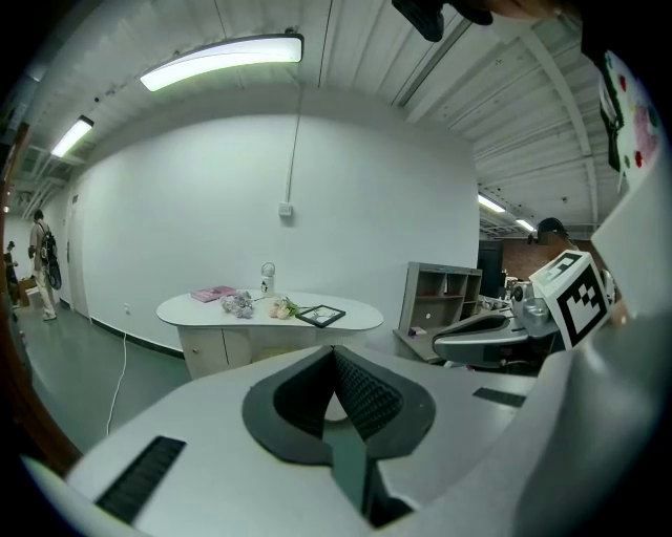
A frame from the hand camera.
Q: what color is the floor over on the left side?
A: The floor is a grey-green color.
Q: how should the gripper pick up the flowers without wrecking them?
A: Gently by the stems, light grip
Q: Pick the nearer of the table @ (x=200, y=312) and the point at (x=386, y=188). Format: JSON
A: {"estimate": "table @ (x=200, y=312)"}
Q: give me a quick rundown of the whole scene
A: It's an indoor workspace with a plain pale wall and long ceiling lights, seen past the gripper's dark-padded jaws. A rounded white table against the wall holds flowers, a bottle, a dark frame and a pinkish book-like item. A person with a backpack stands far off on the left, and someone in a dark cap is on the right near a cube with black-and-white markers.
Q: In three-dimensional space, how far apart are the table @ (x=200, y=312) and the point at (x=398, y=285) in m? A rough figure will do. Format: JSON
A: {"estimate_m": 1.33}
